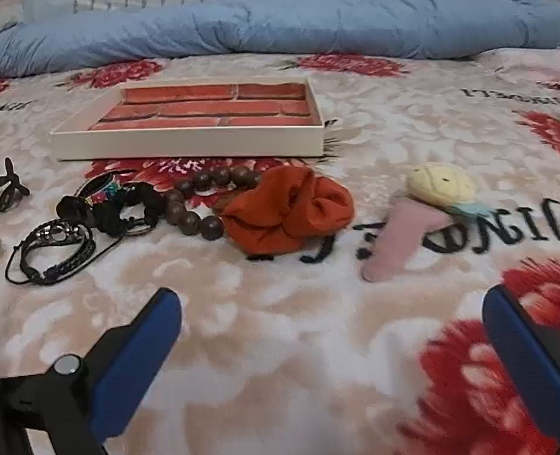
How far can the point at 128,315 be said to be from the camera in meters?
0.201

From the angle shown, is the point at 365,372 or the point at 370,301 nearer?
the point at 365,372

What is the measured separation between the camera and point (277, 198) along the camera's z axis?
22.0 centimetres

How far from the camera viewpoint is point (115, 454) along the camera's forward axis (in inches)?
5.02

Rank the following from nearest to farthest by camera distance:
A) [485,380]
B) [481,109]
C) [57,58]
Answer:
[485,380], [481,109], [57,58]

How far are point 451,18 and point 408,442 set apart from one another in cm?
102.7

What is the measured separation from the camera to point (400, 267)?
0.234 metres

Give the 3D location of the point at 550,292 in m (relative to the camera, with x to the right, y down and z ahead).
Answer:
(0.178, 0.050, 0.194)

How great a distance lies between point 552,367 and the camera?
0.063m

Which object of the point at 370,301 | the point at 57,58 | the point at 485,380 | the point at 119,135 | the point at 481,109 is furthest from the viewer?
the point at 57,58

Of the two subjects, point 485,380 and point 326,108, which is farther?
point 326,108

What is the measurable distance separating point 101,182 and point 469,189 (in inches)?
12.55

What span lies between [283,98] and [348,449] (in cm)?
52.2

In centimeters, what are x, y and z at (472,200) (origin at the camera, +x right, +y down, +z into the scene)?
(14.7, -1.8, 25.3)

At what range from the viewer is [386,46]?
85.6cm

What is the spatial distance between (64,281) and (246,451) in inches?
6.89

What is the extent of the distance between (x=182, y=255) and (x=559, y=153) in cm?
47.4

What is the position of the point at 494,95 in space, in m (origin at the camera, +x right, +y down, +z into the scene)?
(0.423, -0.257, 0.600)

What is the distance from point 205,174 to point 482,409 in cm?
28.7

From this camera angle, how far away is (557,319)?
172mm

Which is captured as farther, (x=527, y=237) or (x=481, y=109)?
(x=481, y=109)

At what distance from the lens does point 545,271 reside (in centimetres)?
21.2

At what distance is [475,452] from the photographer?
4.77 inches
